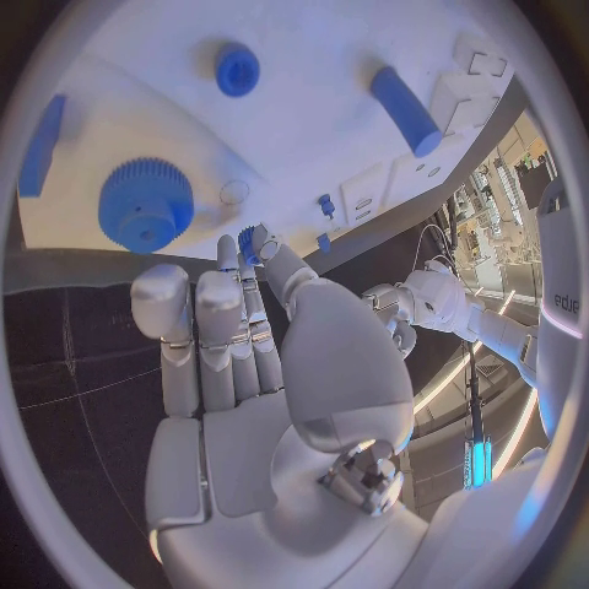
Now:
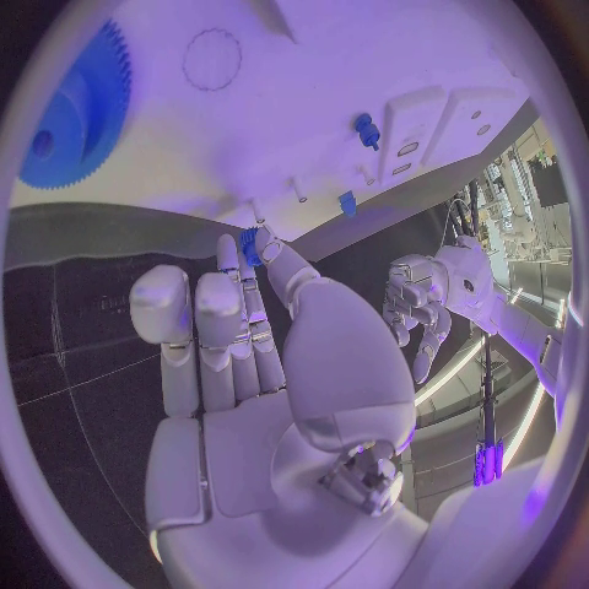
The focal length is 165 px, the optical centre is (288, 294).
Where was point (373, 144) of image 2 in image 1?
[330, 214]
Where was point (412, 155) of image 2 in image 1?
[369, 205]
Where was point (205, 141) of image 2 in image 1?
[225, 225]
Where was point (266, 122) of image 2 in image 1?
[260, 212]
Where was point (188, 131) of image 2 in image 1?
[215, 221]
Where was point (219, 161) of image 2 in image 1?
[231, 233]
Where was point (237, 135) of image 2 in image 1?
[243, 220]
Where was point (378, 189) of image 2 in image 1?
[348, 228]
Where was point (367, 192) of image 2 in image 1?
[338, 232]
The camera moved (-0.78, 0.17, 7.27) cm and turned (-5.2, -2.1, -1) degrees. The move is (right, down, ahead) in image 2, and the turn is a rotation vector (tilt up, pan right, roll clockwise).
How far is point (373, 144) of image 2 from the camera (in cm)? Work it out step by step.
In image 1: (330, 214)
Lens distortion: too large to triangulate
Depth by eye ≈ 9.1 cm
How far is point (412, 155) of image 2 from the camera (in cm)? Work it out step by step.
In image 1: (369, 205)
Lens distortion: too large to triangulate
Depth by eye ≈ 12.8 cm
